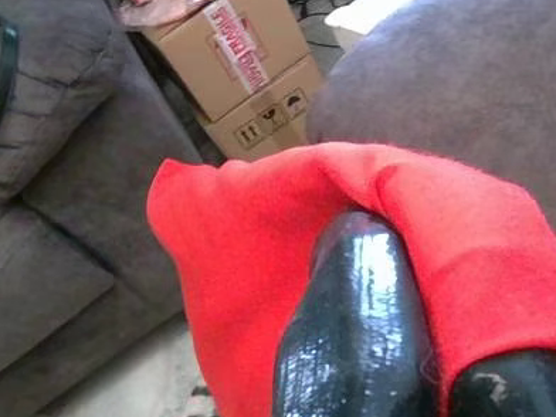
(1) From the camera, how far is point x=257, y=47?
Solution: 100 centimetres
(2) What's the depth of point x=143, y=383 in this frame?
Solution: 104 centimetres
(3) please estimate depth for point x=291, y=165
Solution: 10 centimetres
